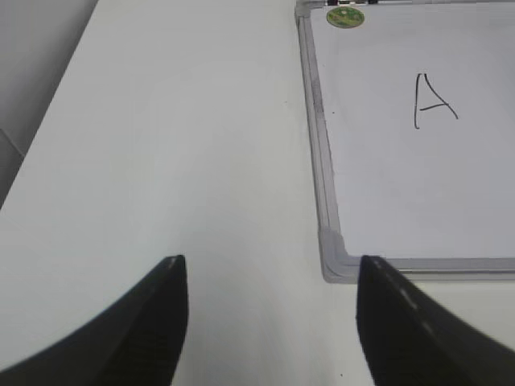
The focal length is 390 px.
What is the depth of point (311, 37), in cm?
56.8
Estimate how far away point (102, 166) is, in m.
0.44
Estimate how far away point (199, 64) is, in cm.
54.2
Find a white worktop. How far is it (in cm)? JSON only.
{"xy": [176, 145], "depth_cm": 45.5}
